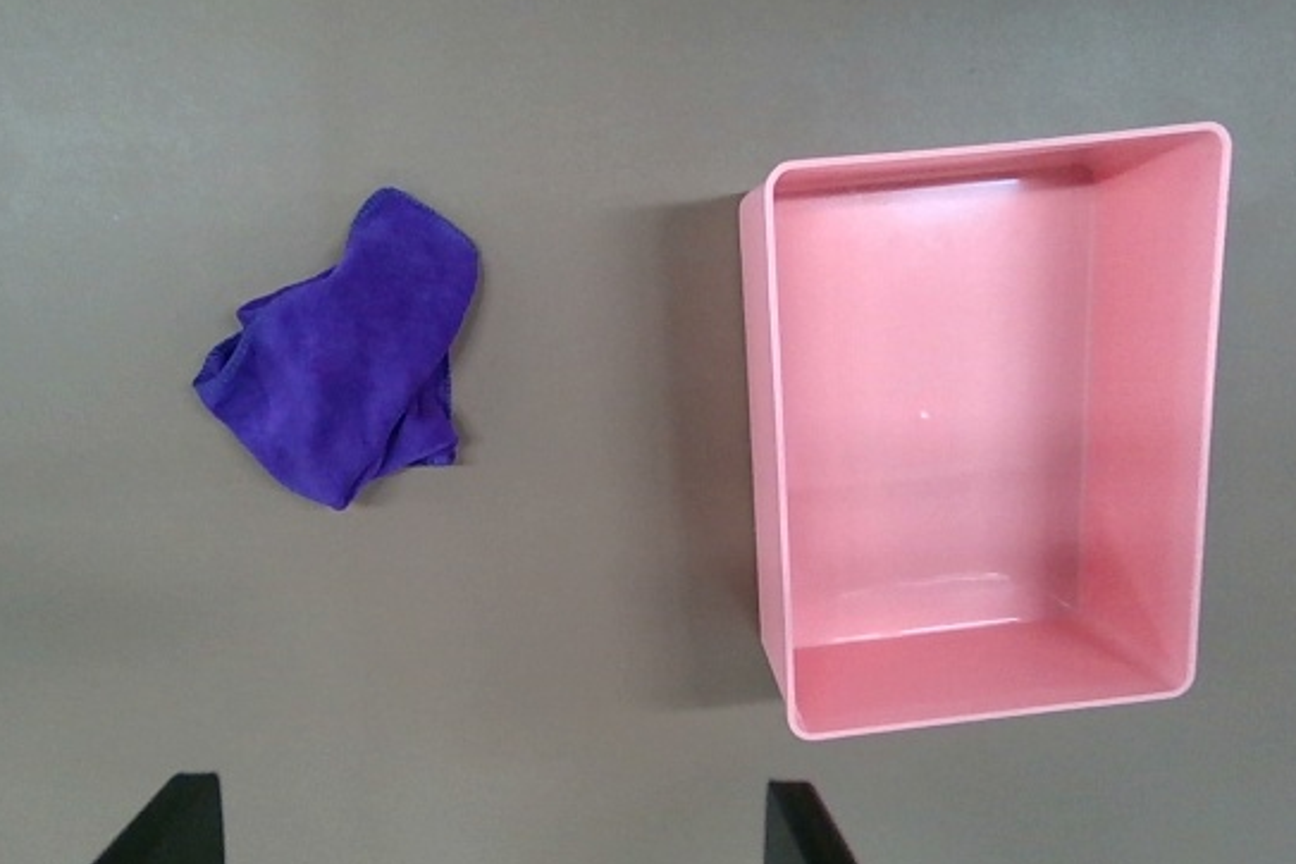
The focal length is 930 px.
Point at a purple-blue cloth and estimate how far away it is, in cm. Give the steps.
Pixel: (332, 380)
Opposite edges: (259, 459), (477, 273)
Apparent size = √((477 − 259)² + (459 − 273)²) = 287 px
Physical size ≈ 17.2 cm
Depth = focal length × physical size ÷ apparent size = 930 × 17.2 ÷ 287 = 55.7 cm
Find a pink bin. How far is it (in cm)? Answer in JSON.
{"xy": [979, 325], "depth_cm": 57.9}
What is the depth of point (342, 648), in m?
0.613
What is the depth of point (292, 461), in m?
0.551
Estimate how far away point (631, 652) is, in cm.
62.3
